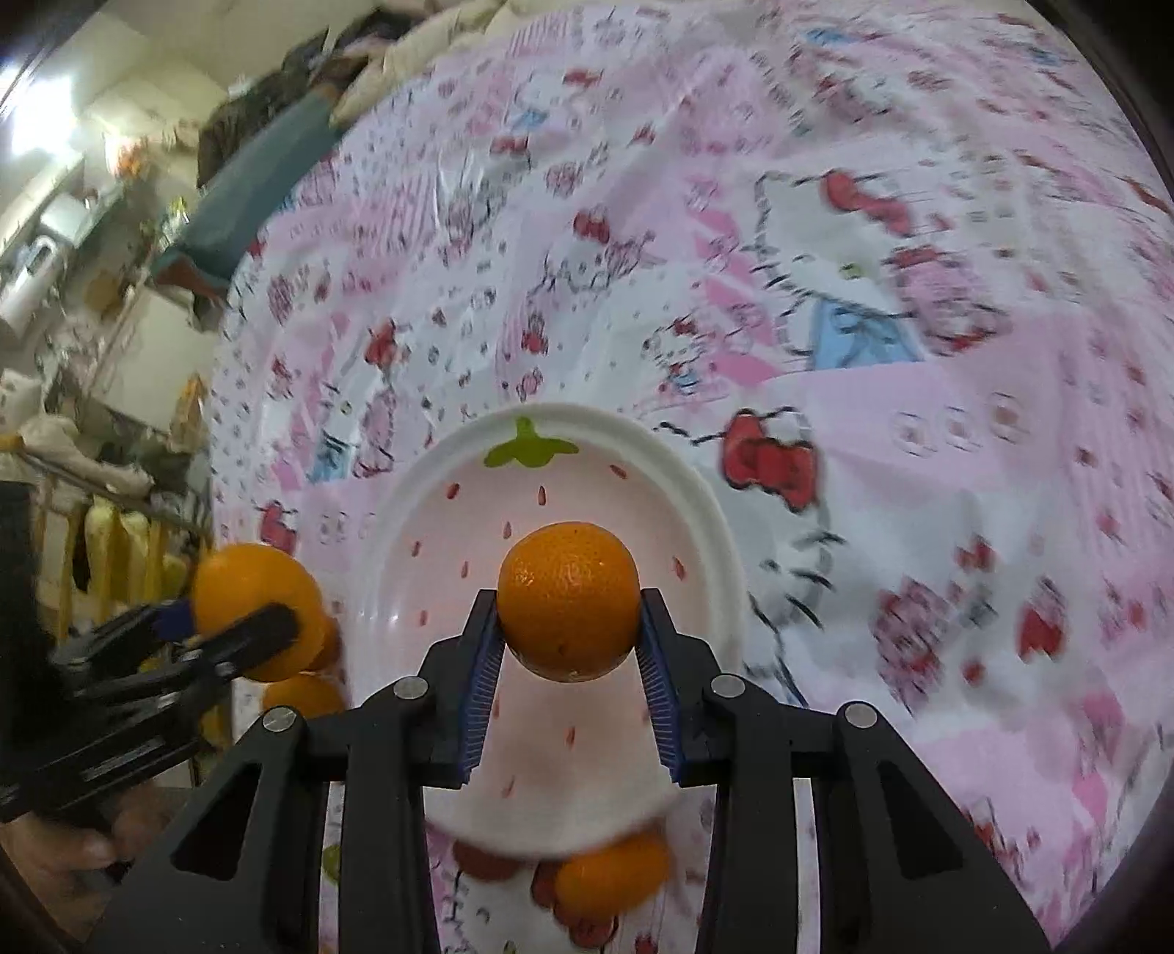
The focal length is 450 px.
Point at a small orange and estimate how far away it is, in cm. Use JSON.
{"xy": [569, 599], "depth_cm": 10.4}
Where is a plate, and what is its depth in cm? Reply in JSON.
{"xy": [705, 514], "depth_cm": 15.8}
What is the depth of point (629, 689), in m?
0.167
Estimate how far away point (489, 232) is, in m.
0.275
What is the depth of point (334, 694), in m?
0.231
